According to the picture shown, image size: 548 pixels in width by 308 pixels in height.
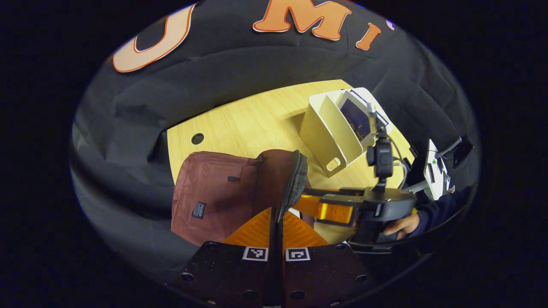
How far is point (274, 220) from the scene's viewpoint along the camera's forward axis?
0.112 metres

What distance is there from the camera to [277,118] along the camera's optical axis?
0.566 meters

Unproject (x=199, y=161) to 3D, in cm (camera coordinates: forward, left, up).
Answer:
(35.4, 21.2, -1.7)

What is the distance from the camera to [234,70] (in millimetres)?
380

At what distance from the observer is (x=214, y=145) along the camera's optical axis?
494 mm

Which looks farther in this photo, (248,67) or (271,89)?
(271,89)

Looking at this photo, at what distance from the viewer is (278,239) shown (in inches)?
3.31

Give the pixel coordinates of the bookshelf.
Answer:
[334, 132]

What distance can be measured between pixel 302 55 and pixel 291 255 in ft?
2.123

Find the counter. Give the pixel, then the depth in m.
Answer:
[257, 119], 0.557 m

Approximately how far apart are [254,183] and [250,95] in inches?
19.47

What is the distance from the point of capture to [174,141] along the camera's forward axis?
49.5cm

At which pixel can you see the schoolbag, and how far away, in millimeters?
(213, 192), 338 millimeters

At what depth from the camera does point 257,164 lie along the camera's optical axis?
1.265 ft

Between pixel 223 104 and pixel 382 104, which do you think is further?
pixel 382 104

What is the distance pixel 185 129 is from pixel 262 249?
64.0cm

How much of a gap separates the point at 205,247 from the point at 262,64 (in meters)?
0.565

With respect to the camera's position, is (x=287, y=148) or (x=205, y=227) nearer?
(x=205, y=227)

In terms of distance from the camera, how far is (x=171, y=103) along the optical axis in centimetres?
37.5

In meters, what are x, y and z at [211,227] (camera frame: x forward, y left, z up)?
(0.291, 0.164, -0.213)
